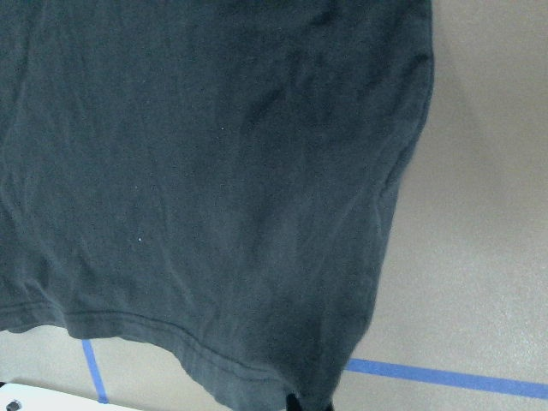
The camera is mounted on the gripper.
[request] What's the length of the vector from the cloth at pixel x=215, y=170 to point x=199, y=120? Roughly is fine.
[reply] 3 cm
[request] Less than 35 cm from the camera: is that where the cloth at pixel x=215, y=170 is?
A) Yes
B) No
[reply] A
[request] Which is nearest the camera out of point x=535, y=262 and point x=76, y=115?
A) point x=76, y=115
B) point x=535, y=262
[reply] B
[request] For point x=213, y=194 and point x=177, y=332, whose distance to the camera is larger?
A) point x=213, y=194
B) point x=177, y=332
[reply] B
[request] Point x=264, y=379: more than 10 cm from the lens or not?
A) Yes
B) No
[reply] A
